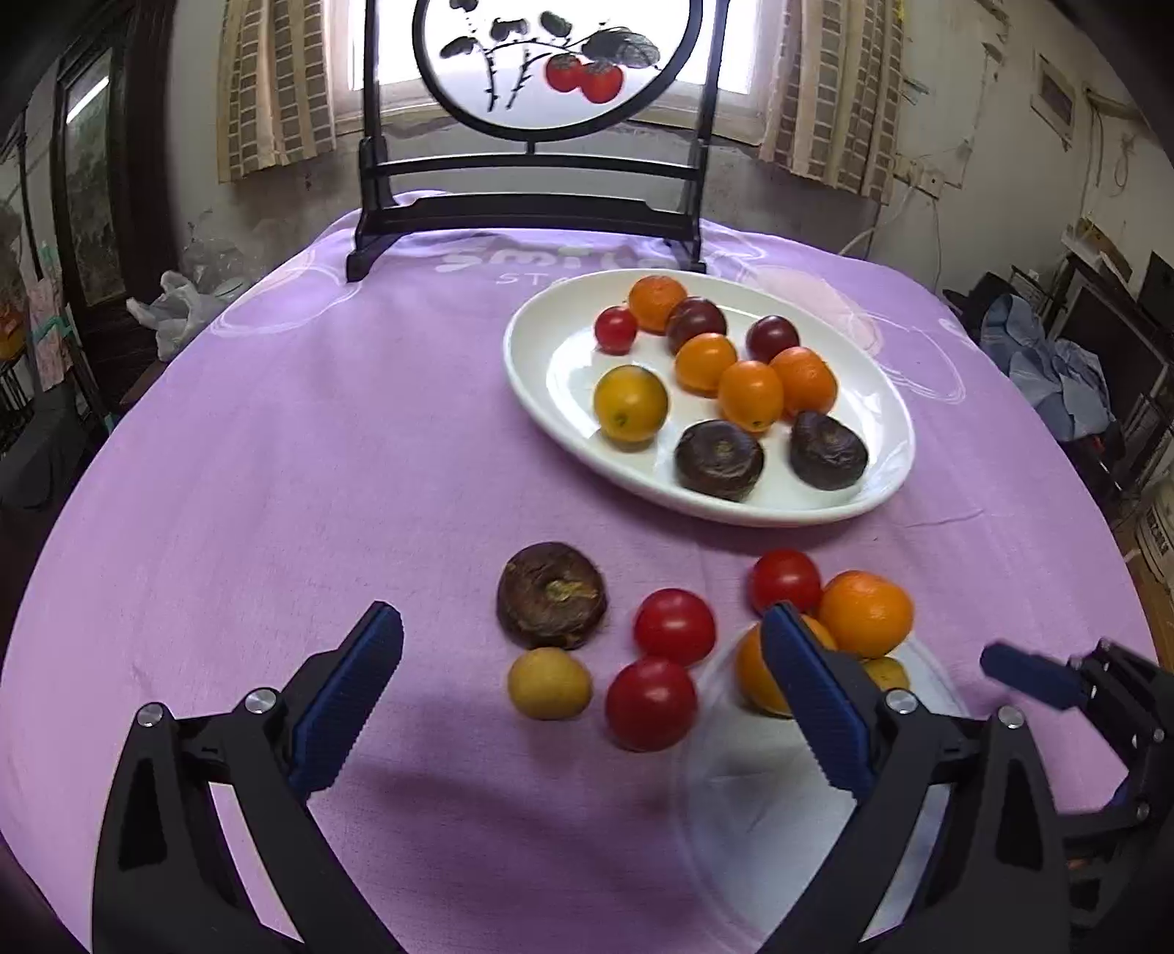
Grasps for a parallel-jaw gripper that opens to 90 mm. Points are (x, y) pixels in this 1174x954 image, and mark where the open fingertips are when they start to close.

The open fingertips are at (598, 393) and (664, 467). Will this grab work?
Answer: Yes

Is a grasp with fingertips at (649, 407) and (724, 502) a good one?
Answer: No

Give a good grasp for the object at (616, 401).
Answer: [[569, 416], [682, 440]]

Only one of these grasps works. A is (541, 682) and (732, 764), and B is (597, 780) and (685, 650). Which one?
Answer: B

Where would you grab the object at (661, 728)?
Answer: [[587, 791], [692, 640]]

